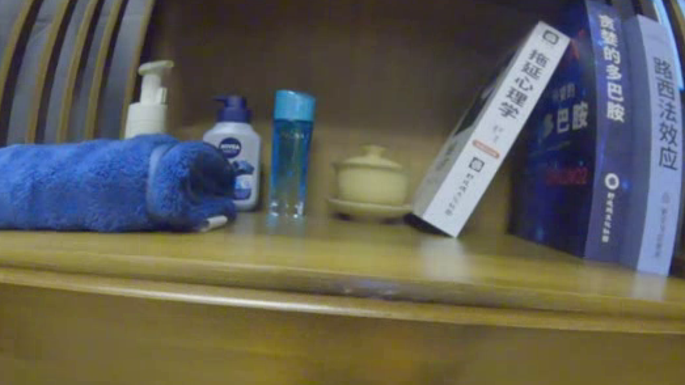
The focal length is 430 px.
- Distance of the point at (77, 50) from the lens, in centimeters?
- 34 cm.
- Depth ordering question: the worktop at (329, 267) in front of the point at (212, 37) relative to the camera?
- Yes.
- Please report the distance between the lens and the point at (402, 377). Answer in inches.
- 5 in.
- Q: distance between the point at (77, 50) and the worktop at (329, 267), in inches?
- 15 in.
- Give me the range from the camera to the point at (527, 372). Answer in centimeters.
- 13 cm.
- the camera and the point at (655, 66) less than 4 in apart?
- No.
